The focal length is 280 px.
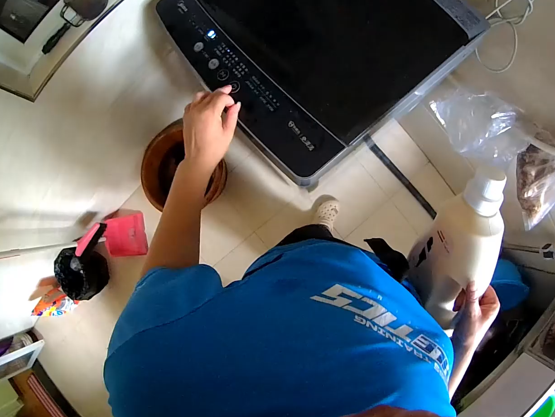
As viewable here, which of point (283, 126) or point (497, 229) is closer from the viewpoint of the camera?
point (497, 229)

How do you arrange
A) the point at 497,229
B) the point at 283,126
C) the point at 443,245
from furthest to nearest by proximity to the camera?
the point at 283,126 > the point at 443,245 > the point at 497,229

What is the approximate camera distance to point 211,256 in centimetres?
140.8

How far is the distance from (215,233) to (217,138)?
1052 mm

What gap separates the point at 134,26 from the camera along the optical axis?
1.970ft

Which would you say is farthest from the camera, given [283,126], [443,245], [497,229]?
[283,126]

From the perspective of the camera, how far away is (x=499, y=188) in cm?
28.3

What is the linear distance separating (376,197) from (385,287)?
106.8 centimetres

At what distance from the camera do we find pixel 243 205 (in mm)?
1396

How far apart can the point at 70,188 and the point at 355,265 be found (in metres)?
1.190

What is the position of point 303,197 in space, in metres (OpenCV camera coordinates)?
(0.122, -0.053, 1.324)

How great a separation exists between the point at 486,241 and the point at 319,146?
0.285m

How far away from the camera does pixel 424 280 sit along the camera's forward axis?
421 millimetres

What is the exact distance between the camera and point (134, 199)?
133.2 centimetres

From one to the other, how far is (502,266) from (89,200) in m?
2.024

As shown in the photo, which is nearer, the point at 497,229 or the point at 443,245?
the point at 497,229

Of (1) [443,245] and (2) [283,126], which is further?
(2) [283,126]

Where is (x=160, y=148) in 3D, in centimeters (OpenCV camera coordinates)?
(-53.5, -26.6, 117.4)

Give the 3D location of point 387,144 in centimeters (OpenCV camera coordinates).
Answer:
(53.7, -31.3, 126.8)

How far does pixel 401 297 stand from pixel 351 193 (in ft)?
3.362

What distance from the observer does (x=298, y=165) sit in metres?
0.430

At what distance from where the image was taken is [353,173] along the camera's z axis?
1291mm

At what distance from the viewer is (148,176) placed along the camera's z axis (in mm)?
1238
